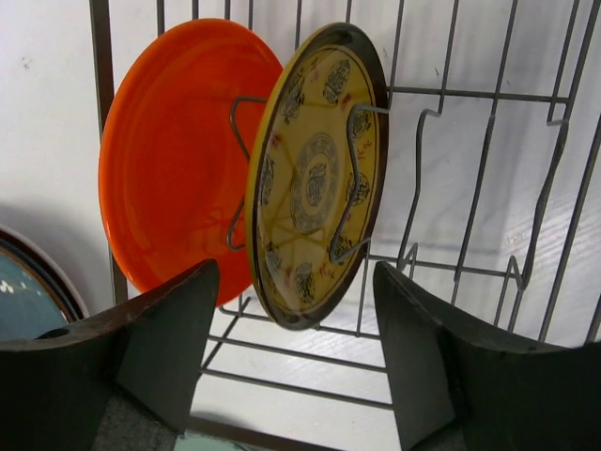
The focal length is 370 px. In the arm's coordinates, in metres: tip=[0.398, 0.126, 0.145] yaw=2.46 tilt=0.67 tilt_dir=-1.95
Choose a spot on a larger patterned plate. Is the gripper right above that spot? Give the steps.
Larger patterned plate: at (301, 185)
Spot straight below the gripper: (324, 231)
Error right in the picture ≈ -0.008 m
Error up in the picture ≈ 0.029 m
Picture right, in the arm's axes = (cos(yaw), sin(yaw)) = (cos(2.46), sin(2.46)) = (-0.777, 0.630)
Picture up, in the arm's axes = (-sin(yaw), cos(yaw)) = (-0.630, -0.777)
Move = error right × picture right + error up × picture up = -0.008 × (-0.777, 0.630) + 0.029 × (-0.630, -0.777) = (-0.012, -0.028) m
New position = tip + move = (0.398, 0.126) + (-0.012, -0.028) = (0.386, 0.098) m
Length of the move = √((-0.012)² + (-0.028)²) = 0.030 m
Lined up (within 0.02 m)? 0.030 ≥ 0.02, so no
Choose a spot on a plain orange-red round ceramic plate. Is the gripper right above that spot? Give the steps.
Plain orange-red round ceramic plate: at (174, 168)
Spot straight below the gripper: (324, 231)
Error right in the picture ≈ -0.062 m
Error up in the picture ≈ 0.037 m
Picture right, in the arm's axes = (cos(yaw), sin(yaw)) = (cos(2.46), sin(2.46)) = (-0.777, 0.630)
Picture up, in the arm's axes = (-sin(yaw), cos(yaw)) = (-0.630, -0.777)
Move = error right × picture right + error up × picture up = -0.062 × (-0.777, 0.630) + 0.037 × (-0.630, -0.777) = (0.025, -0.068) m
New position = tip + move = (0.398, 0.126) + (0.025, -0.068) = (0.423, 0.058) m
Length of the move = √(0.025² + (-0.068)²) = 0.072 m
Lined up (within 0.02 m)? 0.072 ≥ 0.02, so no
